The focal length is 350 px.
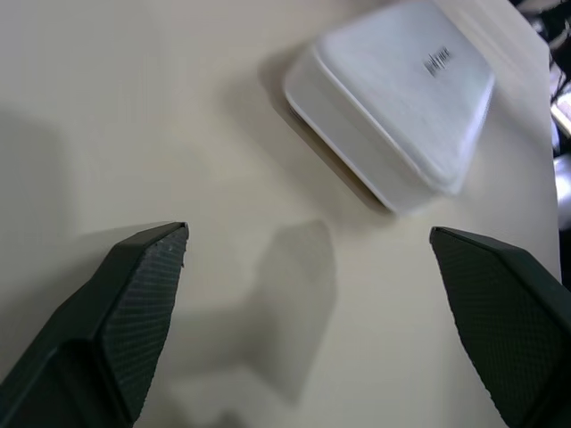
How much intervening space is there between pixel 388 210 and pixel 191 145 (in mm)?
84

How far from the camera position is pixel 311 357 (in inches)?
4.10

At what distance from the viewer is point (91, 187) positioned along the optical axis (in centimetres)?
9.3

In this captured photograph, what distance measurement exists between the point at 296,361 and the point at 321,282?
27mm

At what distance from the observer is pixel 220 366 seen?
0.091 meters

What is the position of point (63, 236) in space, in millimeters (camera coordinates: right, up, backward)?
(-54, -5, -86)

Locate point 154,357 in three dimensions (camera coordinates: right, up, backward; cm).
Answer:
(-2.8, -3.1, -7.5)

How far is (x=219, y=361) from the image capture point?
0.091 metres

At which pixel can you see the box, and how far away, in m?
[393, 107], 0.129 m

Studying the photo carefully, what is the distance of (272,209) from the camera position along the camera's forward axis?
12.0 cm

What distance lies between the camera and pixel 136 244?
74 mm

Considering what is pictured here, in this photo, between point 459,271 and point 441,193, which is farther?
point 441,193

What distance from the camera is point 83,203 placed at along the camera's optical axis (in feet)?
0.298

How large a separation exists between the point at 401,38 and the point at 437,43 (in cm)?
3.6

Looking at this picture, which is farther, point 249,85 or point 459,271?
point 249,85

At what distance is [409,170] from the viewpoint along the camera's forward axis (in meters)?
0.128
